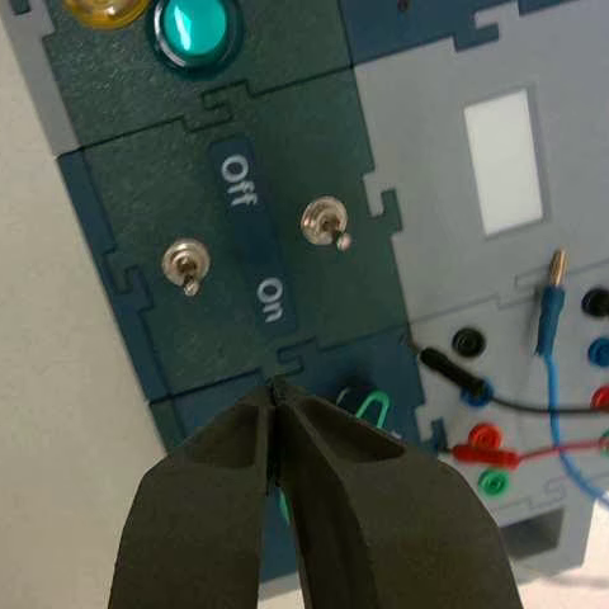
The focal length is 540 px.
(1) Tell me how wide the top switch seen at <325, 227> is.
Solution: 0.017 m.
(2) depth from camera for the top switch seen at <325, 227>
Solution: 0.200 m.
